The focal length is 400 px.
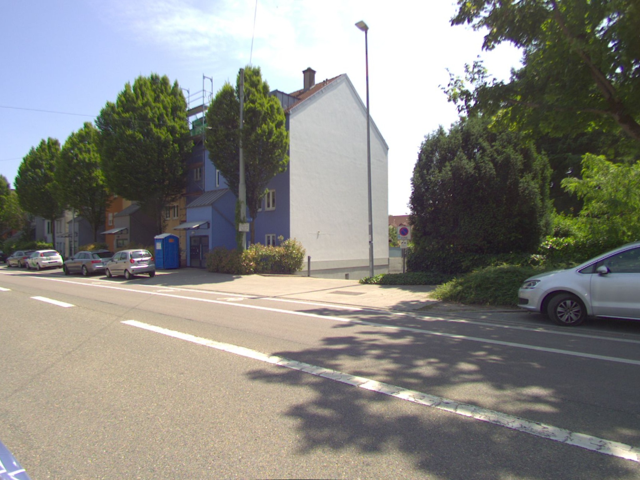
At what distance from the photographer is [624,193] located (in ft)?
43.3

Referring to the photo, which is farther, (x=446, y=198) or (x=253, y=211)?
(x=253, y=211)

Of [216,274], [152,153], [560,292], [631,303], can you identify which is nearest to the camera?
[631,303]

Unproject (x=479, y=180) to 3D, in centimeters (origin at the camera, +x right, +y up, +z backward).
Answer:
(566, 207, -1455)

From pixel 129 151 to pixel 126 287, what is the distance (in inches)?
471

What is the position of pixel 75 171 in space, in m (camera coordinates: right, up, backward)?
(-21.02, 5.71, -33.36)

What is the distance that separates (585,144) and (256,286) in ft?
69.7

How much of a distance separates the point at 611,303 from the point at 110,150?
27390 millimetres

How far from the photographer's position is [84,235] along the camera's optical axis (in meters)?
39.1

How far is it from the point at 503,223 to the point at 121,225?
29.2 m

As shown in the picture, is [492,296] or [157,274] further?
[157,274]

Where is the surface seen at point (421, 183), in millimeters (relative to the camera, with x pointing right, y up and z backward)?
(4022, 2169, -16074)

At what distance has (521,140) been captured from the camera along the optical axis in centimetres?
1253

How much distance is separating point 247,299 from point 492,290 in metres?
7.06

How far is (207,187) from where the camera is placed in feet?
88.9

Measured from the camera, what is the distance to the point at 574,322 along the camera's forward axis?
26.1 feet

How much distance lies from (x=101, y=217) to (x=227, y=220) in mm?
17650

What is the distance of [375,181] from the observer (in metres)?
31.3

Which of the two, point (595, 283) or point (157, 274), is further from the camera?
point (157, 274)

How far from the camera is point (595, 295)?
7.69 metres

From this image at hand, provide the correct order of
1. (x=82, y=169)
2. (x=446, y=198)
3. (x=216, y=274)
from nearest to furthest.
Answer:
(x=446, y=198)
(x=216, y=274)
(x=82, y=169)

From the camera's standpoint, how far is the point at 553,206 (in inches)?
647

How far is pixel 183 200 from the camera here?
102 feet
